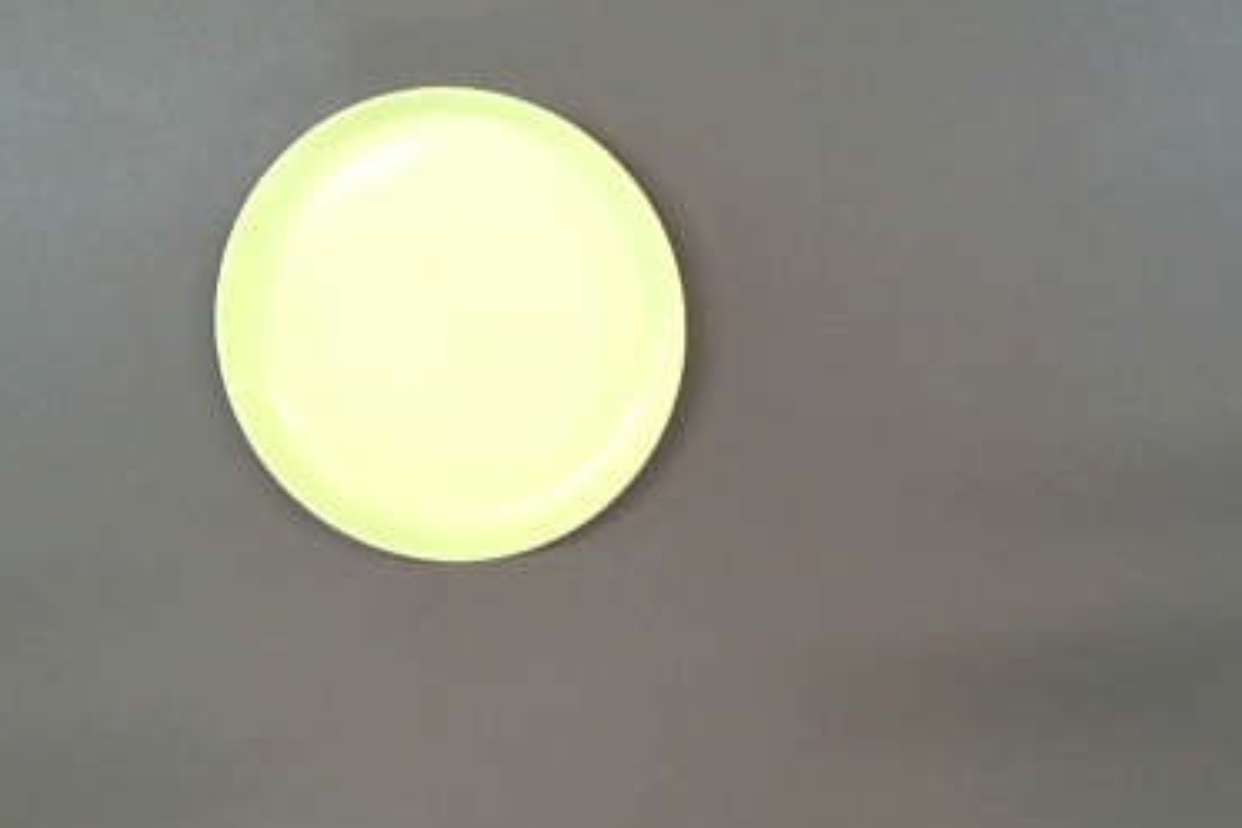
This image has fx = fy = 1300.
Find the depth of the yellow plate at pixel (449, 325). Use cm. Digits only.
51.9
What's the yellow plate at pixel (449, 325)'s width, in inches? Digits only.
7.4
